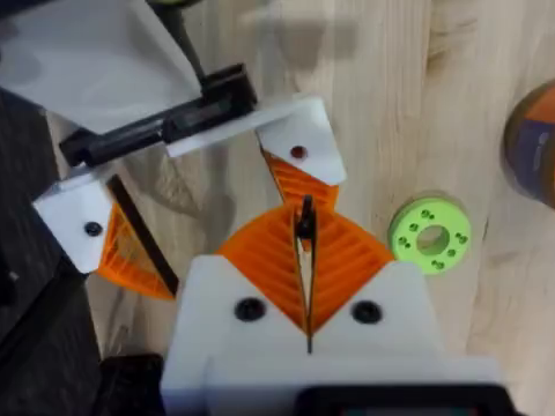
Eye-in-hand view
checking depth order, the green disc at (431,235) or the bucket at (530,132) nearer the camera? bucket
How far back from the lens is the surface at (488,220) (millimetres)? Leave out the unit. 471
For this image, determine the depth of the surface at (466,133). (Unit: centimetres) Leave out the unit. 43.0
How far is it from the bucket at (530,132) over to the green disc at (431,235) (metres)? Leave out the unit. 0.146
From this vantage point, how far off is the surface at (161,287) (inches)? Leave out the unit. 11.1
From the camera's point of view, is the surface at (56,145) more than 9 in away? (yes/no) Yes.
